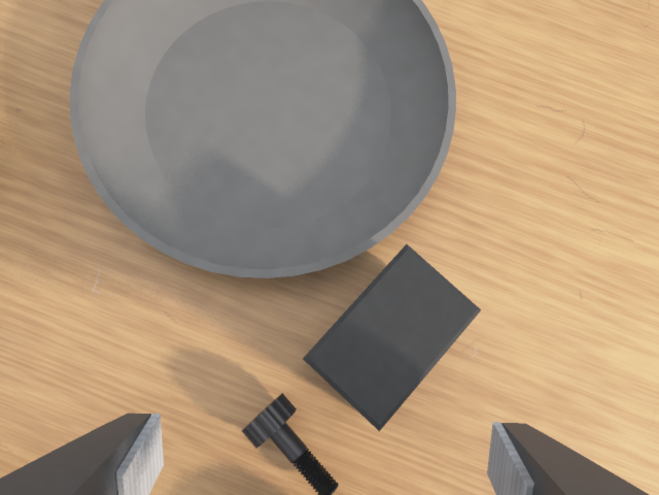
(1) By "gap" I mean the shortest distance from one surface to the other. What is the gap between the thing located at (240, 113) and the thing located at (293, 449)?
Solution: approx. 4 centimetres
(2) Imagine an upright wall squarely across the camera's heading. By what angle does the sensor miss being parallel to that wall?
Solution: approx. 78°
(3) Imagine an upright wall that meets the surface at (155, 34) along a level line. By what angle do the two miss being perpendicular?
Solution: approx. 31°
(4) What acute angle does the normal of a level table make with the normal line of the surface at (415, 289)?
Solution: approx. 0°
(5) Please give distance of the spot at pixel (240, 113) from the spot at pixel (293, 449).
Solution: approx. 13 centimetres
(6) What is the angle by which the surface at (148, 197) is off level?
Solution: approx. 35°
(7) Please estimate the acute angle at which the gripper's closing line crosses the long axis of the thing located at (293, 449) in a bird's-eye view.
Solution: approx. 46°
